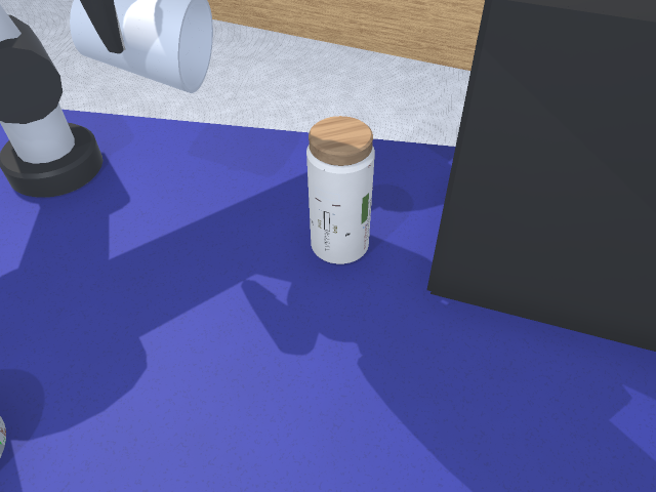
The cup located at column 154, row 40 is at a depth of 44.4 centimetres.
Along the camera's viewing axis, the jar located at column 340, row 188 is 48.2 centimetres out.
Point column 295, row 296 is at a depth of 53.8 centimetres.
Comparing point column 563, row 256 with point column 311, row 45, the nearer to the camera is point column 563, row 256.
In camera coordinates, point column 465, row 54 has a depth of 258.9 centimetres.
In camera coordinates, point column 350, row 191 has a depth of 48.6 centimetres.
